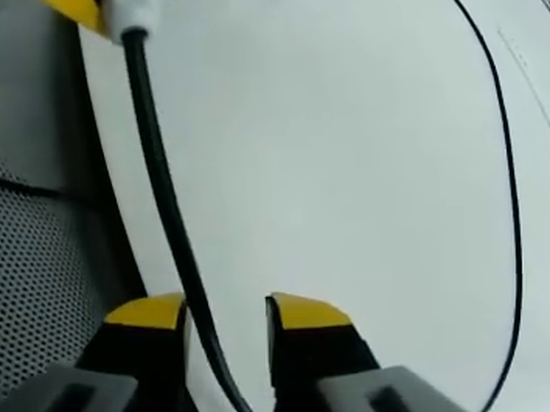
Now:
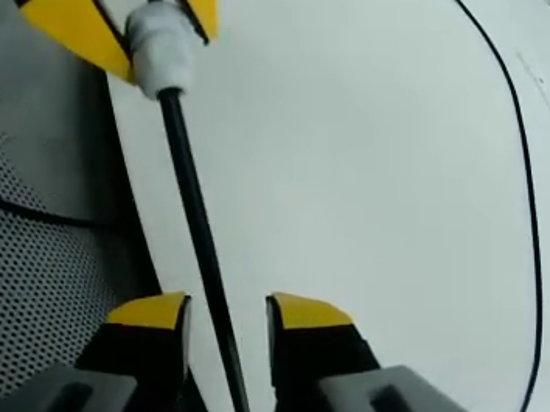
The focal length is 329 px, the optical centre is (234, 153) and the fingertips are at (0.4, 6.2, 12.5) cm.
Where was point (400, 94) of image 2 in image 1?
[378, 68]
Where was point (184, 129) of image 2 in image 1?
[147, 77]
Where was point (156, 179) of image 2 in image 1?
[130, 154]
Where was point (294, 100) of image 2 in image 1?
[271, 71]
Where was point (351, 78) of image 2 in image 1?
[329, 51]
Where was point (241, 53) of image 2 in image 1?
[219, 24]
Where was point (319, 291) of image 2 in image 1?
[308, 286]
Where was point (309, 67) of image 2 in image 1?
[287, 39]
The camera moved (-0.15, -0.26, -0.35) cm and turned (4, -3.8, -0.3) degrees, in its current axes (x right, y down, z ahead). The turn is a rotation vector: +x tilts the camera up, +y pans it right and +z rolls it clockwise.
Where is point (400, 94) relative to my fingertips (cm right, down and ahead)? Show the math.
Match in image 1: (378, 68)
Lens distortion: too large to triangulate
Estimated depth ≈ 26.8 cm
Right of the camera ≈ 15.0 cm
Down from the camera ≈ -5.4 cm
Offset = (right, down, depth) - fingertips = (15.0, -5.4, 26.8) - (0.4, 6.2, 12.5) = (14.6, -11.6, 14.3) cm
If I closed now, would that point be between the fingertips? no
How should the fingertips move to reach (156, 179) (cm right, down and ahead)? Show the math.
Match in image 1: (130, 154)
Lens distortion: small
With the camera's turn undone = (130, 154) rotated by (-4, 3.8, 0.3) degrees = (153, 176)
Shift in x = 153 - 156 = -3 px, too small to triangulate
Estimated depth ≈ 20.8 cm
Right of the camera ≈ -5.1 cm
Down from the camera ≈ 1.7 cm
Offset = (right, down, depth) - fingertips = (-5.1, 1.7, 20.8) - (0.4, 6.2, 12.5) = (-5.5, -4.5, 8.3) cm
If I closed now, would that point be between the fingertips? no
